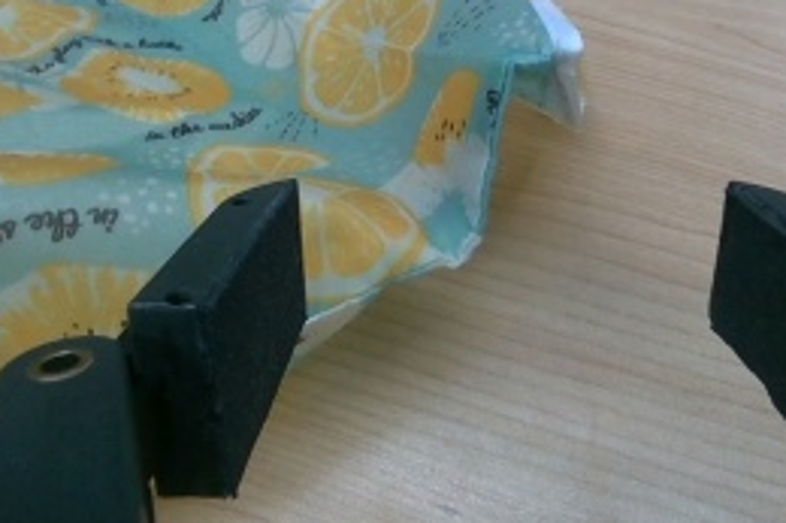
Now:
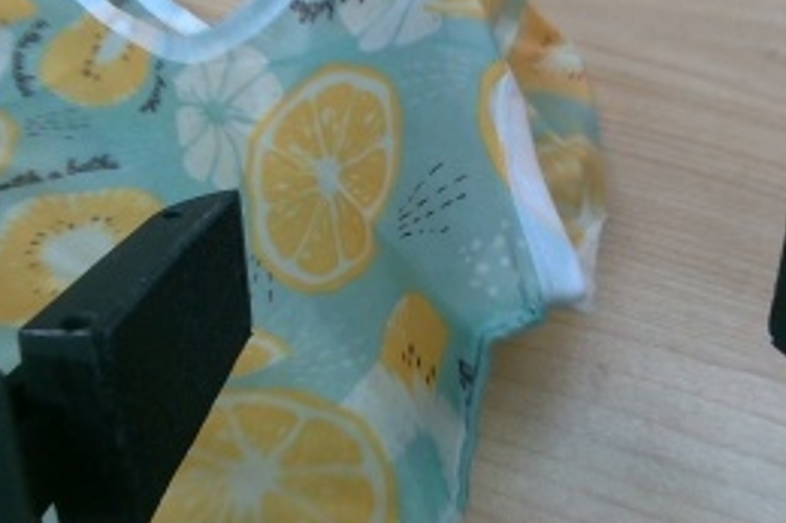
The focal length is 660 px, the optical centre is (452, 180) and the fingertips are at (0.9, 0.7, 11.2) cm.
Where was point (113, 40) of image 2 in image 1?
out of view
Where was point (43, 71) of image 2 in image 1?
out of view
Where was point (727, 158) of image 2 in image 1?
[683, 91]
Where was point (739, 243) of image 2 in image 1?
[691, 146]
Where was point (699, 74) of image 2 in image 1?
[661, 35]
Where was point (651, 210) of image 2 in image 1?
[621, 122]
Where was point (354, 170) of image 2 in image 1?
[398, 27]
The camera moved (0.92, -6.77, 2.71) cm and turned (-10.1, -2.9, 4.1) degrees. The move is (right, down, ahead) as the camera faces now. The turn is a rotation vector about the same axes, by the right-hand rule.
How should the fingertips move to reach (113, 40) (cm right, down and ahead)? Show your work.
Same point in image 1: out of view, so can't triangulate
Estimated depth ≈ 22.3 cm
Right of the camera ≈ -11.6 cm
Down from the camera ≈ -4.8 cm
From the fingertips = (right, down, depth) - fingertips = (-11.6, -4.8, 22.3) - (0.9, 0.7, 11.2) = (-12.5, -5.5, 11.1) cm
If I closed now, would that point be between the fingertips? no
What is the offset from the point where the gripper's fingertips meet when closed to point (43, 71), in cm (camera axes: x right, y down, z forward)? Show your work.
Same point in image 1: out of view, so can't triangulate
Estimated depth ≈ 21.7 cm
Right of the camera ≈ -13.6 cm
Down from the camera ≈ -3.6 cm
From the fingertips = (right, down, depth) - fingertips = (-13.6, -3.6, 21.7) - (0.9, 0.7, 11.2) = (-14.5, -4.3, 10.5) cm
If I closed now, would that point be between the fingertips? no
